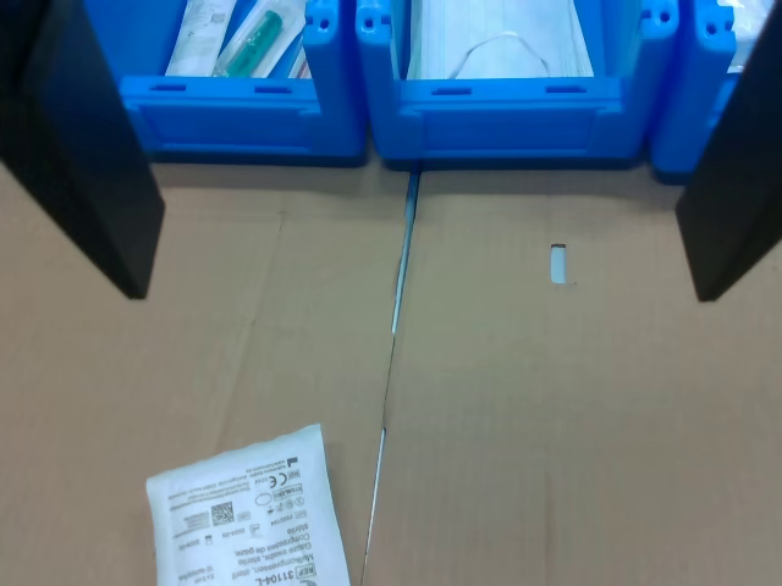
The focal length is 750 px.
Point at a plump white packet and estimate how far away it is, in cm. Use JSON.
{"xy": [242, 518], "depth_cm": 29.8}
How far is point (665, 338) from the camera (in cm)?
36.9
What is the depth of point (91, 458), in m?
0.35
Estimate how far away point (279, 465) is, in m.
0.31
